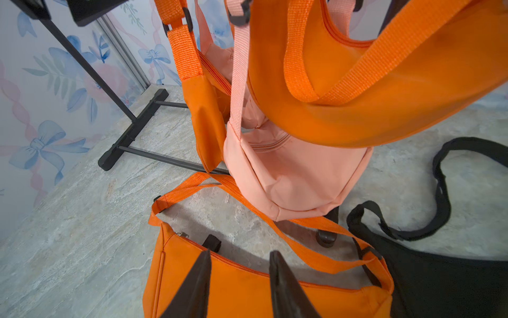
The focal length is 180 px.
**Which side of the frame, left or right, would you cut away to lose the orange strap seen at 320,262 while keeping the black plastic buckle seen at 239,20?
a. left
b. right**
b.

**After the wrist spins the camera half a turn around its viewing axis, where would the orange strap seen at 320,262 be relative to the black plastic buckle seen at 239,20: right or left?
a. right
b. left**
b.

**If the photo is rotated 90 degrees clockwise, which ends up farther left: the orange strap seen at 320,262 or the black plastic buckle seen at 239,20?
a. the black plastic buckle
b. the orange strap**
b.

